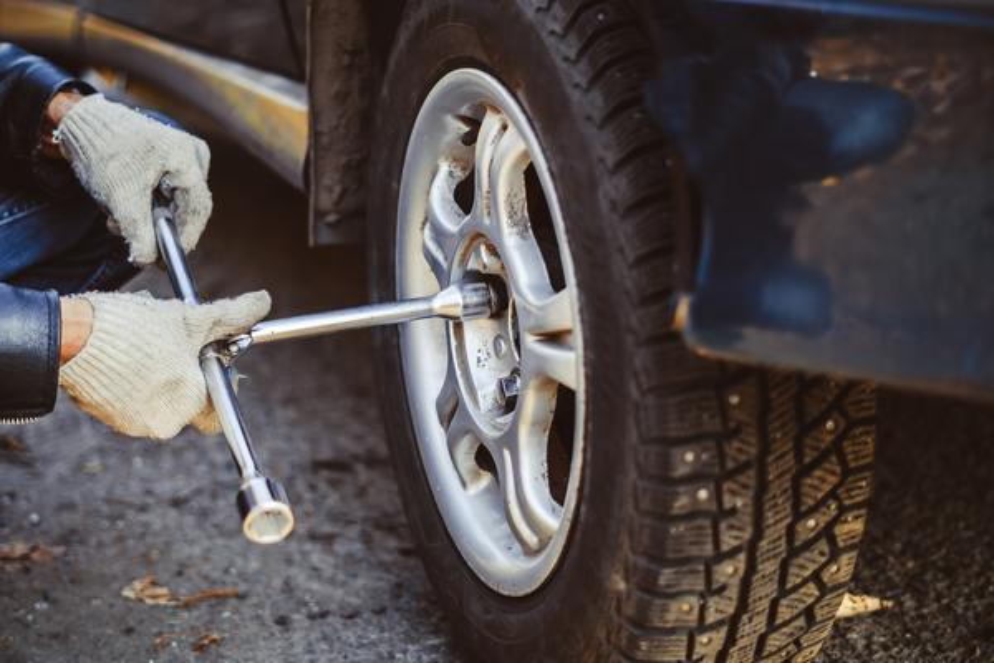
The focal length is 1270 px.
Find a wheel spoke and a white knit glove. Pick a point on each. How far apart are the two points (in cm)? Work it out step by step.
Wheel spoke: pixel (529, 468), depth: about 92.8 cm
White knit glove: pixel (153, 360), depth: about 90.9 cm
Gap across the image: about 28.0 cm
Depth gap = 92.8 - 90.9 = 1.9 cm
Total distance = sqrt(gap across the image^2 + depth gap^2) = sqrt(28.0^2 + 1.9^2) = 28.1 cm
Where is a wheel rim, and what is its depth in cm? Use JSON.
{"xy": [501, 358], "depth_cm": 100.2}
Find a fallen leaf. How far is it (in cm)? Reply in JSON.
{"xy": [164, 595], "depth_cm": 110.2}
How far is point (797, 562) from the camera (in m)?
0.826
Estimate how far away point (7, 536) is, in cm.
118.8
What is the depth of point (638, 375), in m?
0.765
